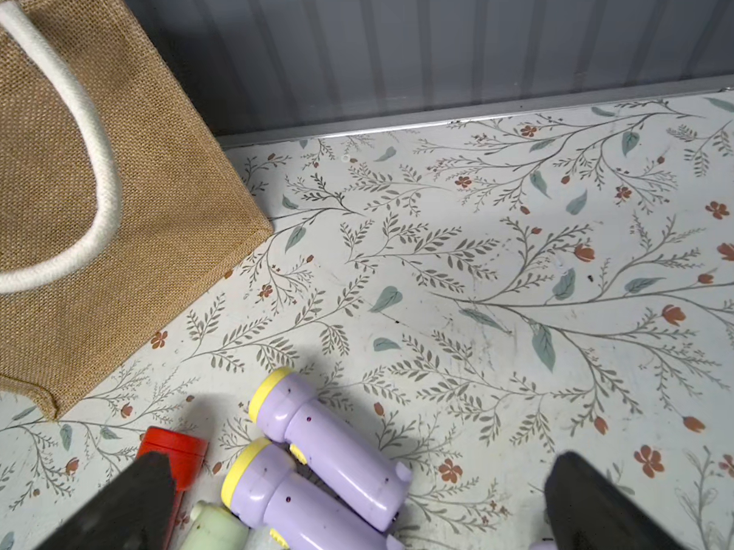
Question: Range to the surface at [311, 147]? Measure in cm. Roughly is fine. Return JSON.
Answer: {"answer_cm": 48}

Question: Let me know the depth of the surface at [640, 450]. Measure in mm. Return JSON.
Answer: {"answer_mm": 283}

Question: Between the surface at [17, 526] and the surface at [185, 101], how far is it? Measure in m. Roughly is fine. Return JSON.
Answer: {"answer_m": 0.33}

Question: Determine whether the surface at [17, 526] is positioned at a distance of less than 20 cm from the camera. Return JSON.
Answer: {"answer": false}

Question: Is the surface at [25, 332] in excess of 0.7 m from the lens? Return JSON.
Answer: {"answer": false}

